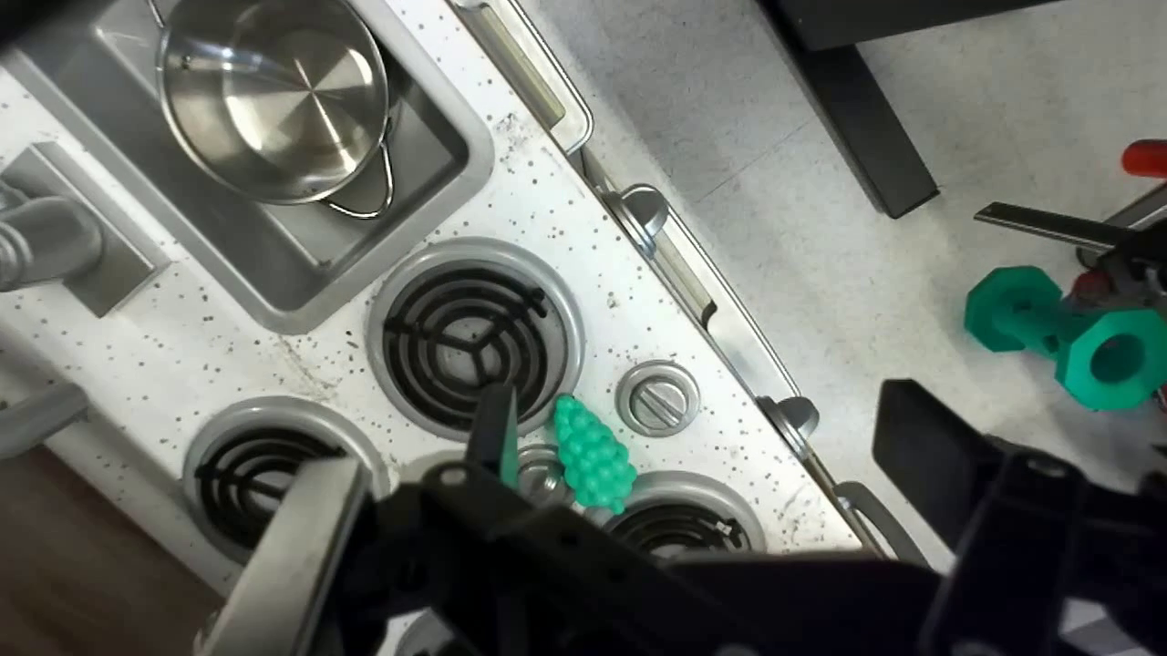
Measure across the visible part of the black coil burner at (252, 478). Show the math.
Actual size ≈ 8.2 cm
Edges: (211, 522), (297, 432)
Apparent size = √((297 − 211)² + (522 − 432)²) = 124 px
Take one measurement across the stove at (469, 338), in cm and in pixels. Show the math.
Actual size ≈ 12.8 cm
Edges: (368, 349), (581, 326)
Apparent size = √((581 − 368)² + (349 − 326)²) = 214 px
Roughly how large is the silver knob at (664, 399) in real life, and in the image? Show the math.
Actual size ≈ 5.2 cm
Edges: (616, 399), (699, 399)
Apparent size = 699 − 616 = 83 px
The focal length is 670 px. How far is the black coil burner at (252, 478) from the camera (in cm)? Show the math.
Depth = focal length × actual size ÷ apparent size = 670 × 8.2 ÷ 124 = 44.3 cm
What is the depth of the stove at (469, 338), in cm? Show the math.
Depth = focal length × actual size ÷ apparent size = 670 × 12.8 ÷ 214 = 40.1 cm
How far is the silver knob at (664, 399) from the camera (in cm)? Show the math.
Depth = focal length × actual size ÷ apparent size = 670 × 5.2 ÷ 83 = 42.0 cm
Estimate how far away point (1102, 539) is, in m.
0.108
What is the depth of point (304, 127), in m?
0.405
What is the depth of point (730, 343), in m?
0.558
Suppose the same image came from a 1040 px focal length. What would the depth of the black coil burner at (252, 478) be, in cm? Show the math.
Depth = focal length × actual size ÷ apparent size = 1040 × 8.2 ÷ 124 = 68.8 cm
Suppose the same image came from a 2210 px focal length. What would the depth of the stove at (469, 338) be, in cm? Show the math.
Depth = focal length × actual size ÷ apparent size = 2210 × 12.8 ÷ 214 = 132.2 cm
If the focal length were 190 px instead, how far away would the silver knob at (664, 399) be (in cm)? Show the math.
Depth = focal length × actual size ÷ apparent size = 190 × 5.2 ÷ 83 = 11.9 cm
